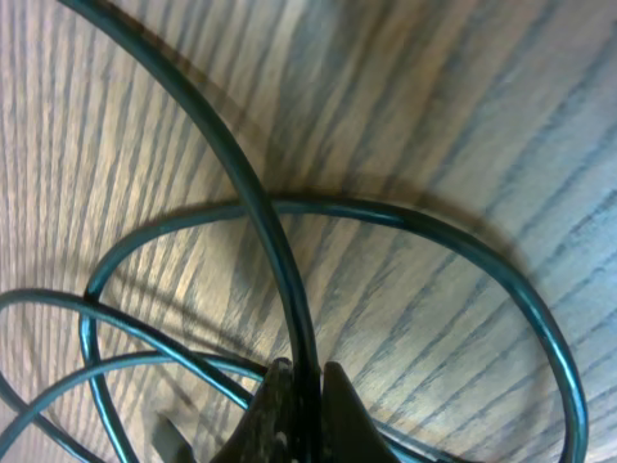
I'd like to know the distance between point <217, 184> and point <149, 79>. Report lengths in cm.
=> ~2.8 cm
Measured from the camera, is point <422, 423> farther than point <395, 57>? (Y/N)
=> Y
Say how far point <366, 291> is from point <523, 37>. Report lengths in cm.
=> ~6.4 cm
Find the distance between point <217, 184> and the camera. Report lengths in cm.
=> ~10.2 cm
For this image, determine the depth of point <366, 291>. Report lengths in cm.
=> ~10.6 cm
